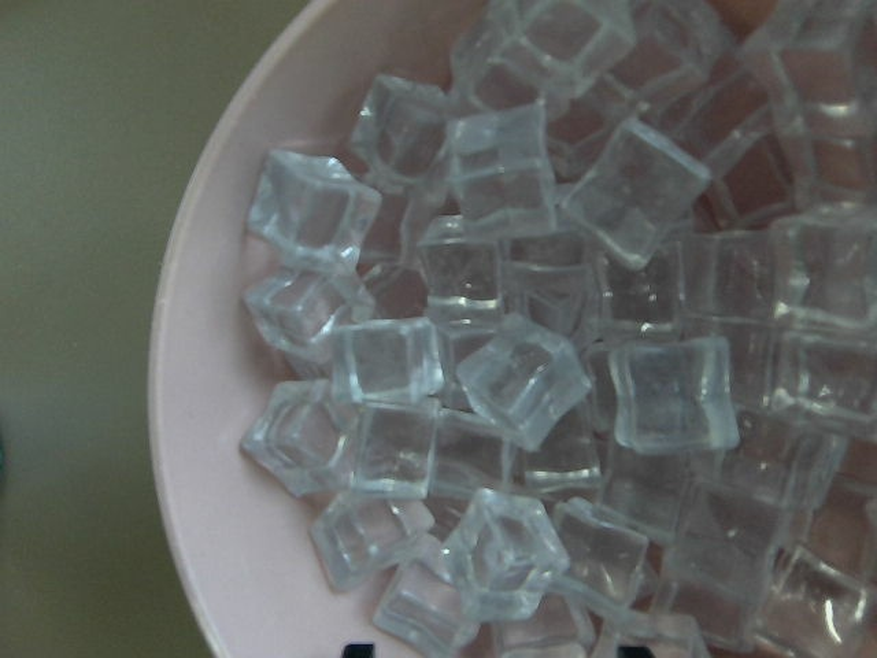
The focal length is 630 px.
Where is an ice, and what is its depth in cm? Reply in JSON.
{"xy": [311, 209], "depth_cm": 16.2}
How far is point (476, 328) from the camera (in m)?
0.167
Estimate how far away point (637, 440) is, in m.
0.155
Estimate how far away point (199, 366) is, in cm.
14.7
